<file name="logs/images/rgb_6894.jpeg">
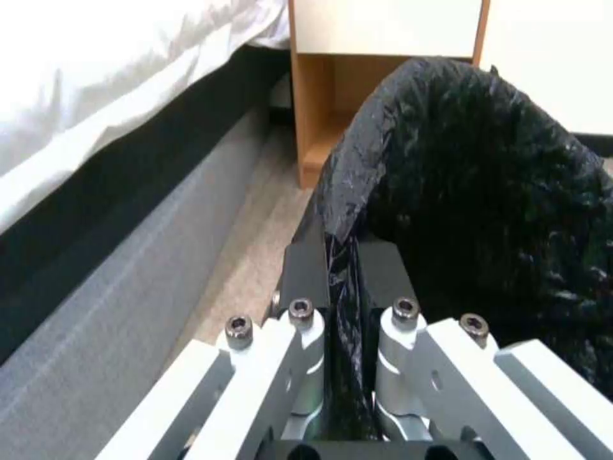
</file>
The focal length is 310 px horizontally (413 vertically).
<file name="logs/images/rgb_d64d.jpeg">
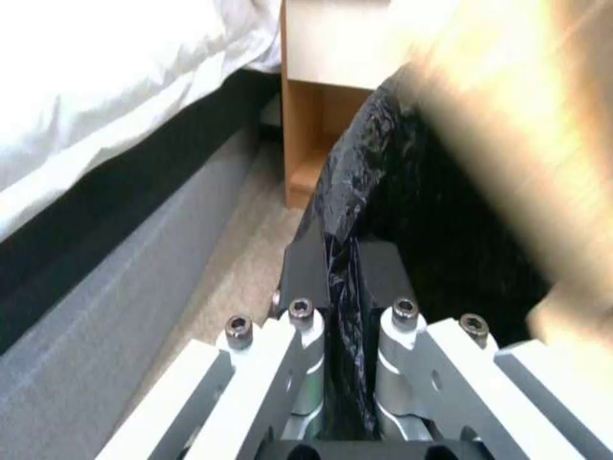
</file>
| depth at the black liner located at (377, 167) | 13.2 cm. |
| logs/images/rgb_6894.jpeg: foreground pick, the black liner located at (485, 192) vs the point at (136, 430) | The point at (136, 430). |
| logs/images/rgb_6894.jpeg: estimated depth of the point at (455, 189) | 19.1 cm. |
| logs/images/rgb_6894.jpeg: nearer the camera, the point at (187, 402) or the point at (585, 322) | The point at (187, 402). |
